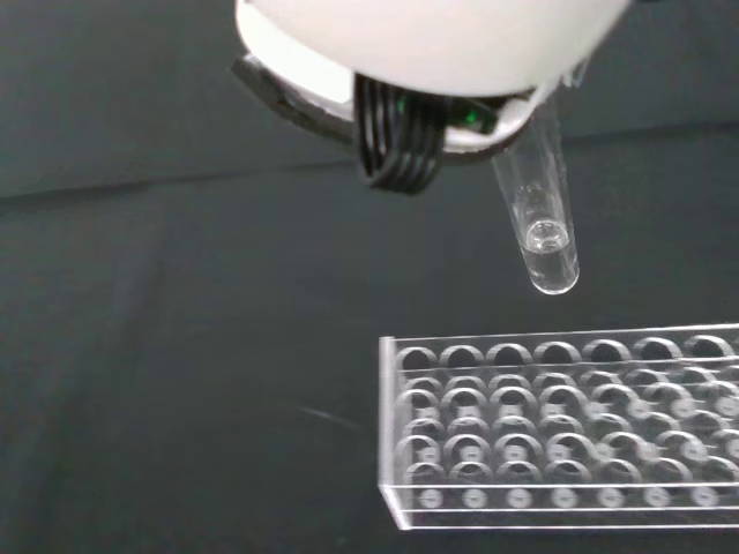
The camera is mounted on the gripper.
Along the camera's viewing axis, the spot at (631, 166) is 507 millimetres out.
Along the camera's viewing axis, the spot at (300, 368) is 457 millimetres out.
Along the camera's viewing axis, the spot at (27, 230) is 571 millimetres out.
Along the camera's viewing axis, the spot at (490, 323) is 454 millimetres out.
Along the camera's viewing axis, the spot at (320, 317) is 477 millimetres out.
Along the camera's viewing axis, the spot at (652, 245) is 467 millimetres out.
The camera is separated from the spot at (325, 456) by 421 millimetres.
